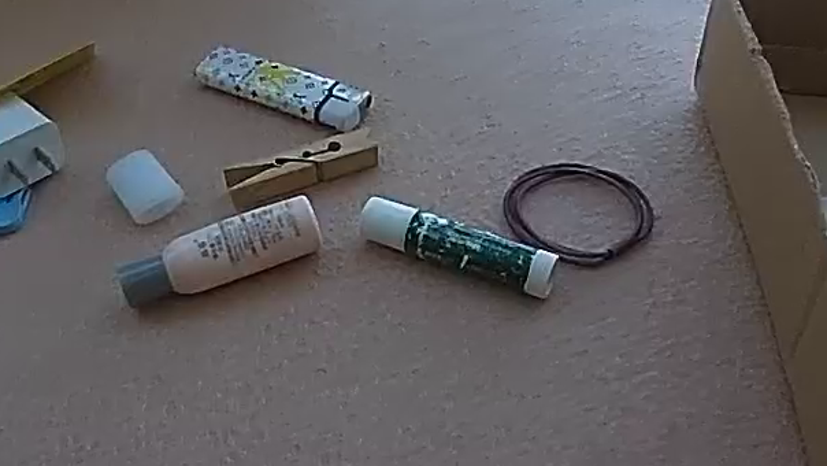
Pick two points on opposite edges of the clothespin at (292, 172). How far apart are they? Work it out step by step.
Real size ≈ 5.8 cm
Edge pixels: (229, 190), (378, 148)
Size in the image = √((378 - 229)² + (190 - 148)²) = 155 px
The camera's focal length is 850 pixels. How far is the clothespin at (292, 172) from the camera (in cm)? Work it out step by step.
Depth = focal length · real size / size in the image = 850 · 5.8 / 155 = 31.8 cm
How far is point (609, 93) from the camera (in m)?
0.35
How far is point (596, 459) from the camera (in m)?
0.25
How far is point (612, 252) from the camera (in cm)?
29.0
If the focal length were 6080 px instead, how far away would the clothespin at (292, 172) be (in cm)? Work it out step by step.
Depth = focal length · real size / size in the image = 6080 · 5.8 / 155 = 227.5 cm
